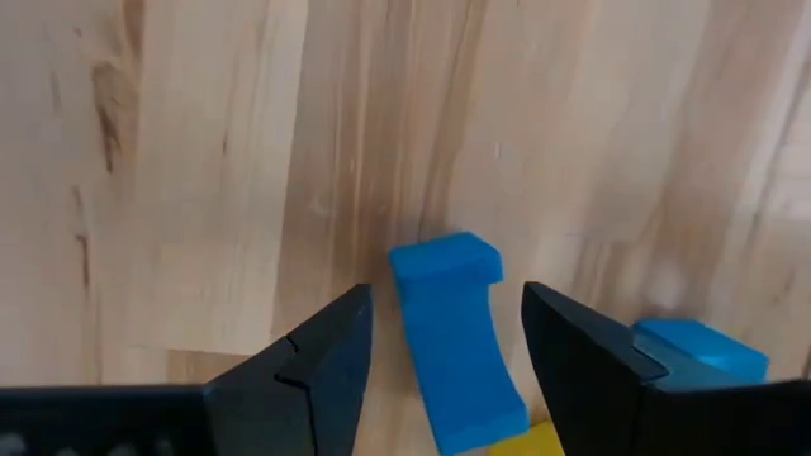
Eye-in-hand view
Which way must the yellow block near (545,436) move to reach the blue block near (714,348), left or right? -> right
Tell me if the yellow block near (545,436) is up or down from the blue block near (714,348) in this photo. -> down
